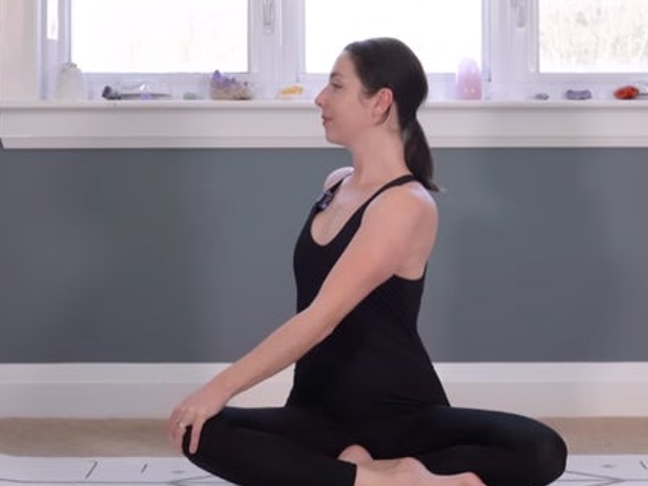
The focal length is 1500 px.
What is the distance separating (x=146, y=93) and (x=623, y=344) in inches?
54.2

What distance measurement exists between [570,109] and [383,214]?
49.1 inches

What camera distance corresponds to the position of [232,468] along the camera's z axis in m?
2.59

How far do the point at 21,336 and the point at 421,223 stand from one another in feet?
4.97

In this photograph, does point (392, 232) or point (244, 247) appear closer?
point (392, 232)

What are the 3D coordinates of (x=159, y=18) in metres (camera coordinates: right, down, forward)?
(-0.43, -0.58, 3.92)

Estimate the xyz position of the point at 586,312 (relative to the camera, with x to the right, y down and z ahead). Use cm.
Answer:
(67, 18, 379)

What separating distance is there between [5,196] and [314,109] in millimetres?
815

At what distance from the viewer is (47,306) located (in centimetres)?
383

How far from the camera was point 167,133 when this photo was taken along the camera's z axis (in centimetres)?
379

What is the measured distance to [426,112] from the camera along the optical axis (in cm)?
376

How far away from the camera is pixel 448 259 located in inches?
149

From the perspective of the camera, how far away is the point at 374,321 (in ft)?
8.91

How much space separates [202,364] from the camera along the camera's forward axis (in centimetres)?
382

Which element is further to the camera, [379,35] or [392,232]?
[379,35]

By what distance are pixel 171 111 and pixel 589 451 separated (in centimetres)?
135

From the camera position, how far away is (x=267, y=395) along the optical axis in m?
3.83

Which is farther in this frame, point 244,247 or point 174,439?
point 244,247

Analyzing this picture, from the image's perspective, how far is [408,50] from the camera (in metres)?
2.77

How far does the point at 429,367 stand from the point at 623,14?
1.51 m

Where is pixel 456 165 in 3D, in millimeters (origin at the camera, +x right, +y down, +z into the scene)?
(336, -196, 3785)
